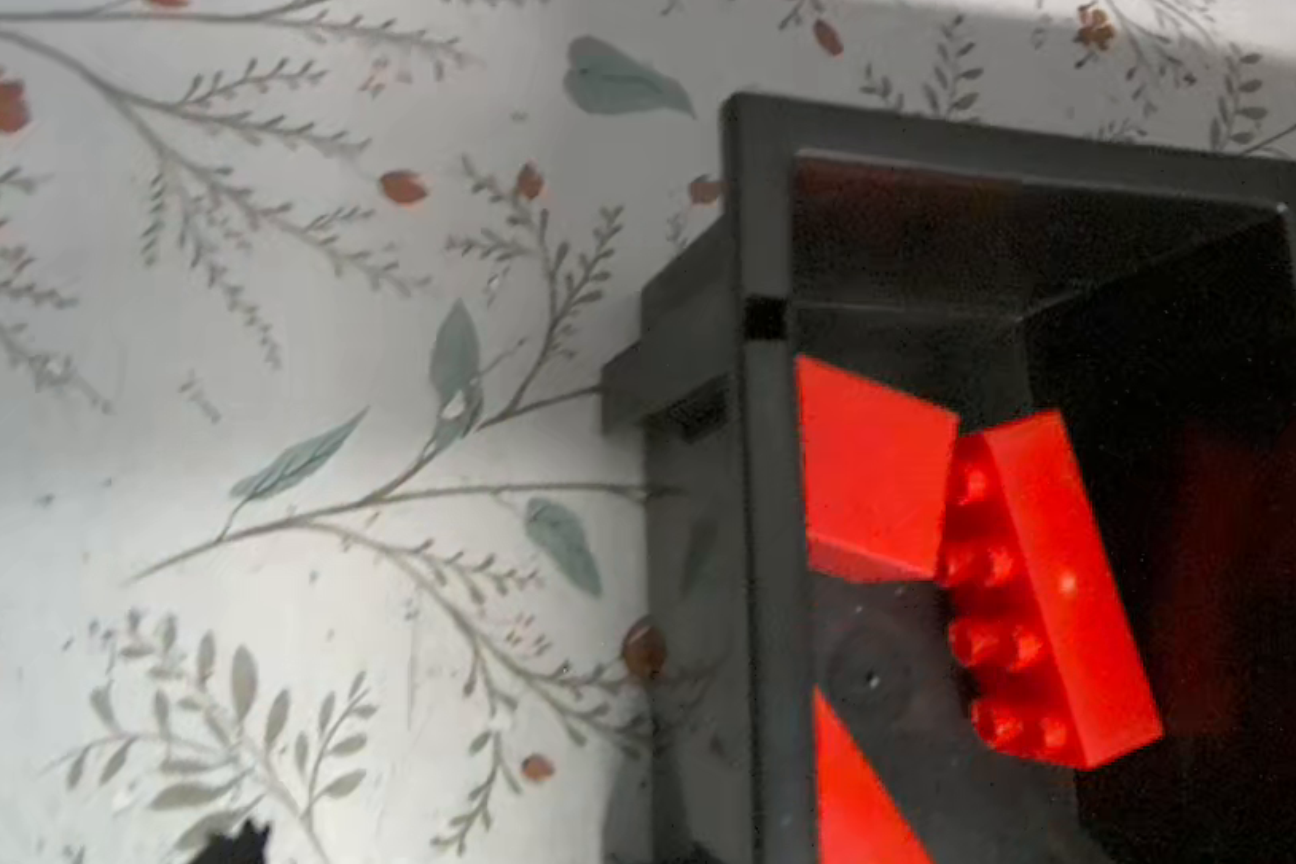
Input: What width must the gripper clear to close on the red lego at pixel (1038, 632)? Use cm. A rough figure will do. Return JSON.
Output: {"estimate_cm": 3}
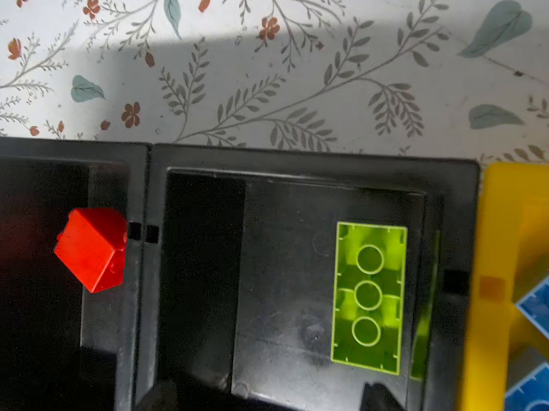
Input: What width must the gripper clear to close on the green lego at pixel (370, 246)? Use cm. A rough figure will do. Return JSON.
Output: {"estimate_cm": 3}
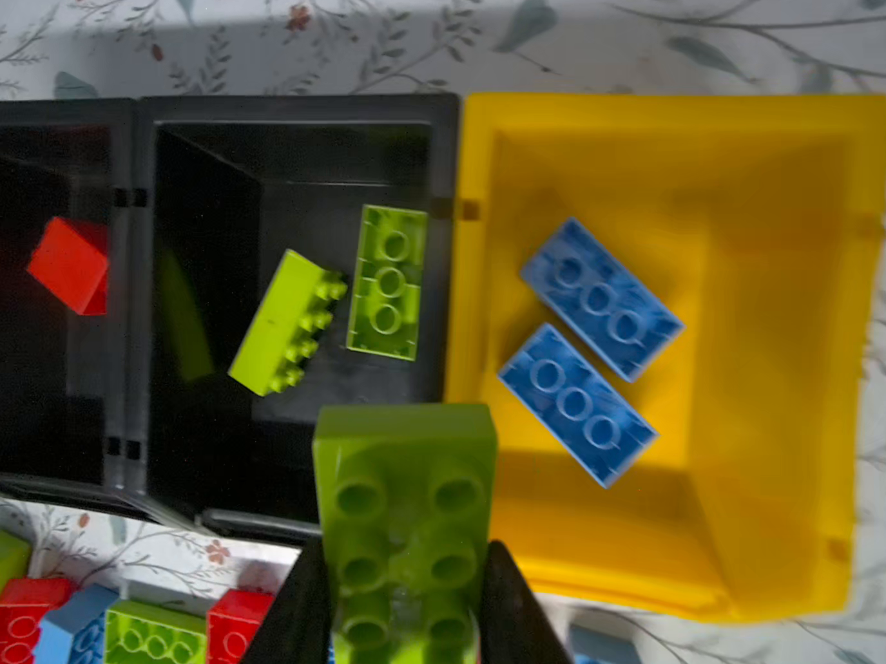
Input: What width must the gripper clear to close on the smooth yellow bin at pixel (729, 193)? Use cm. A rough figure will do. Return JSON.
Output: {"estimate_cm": 12}
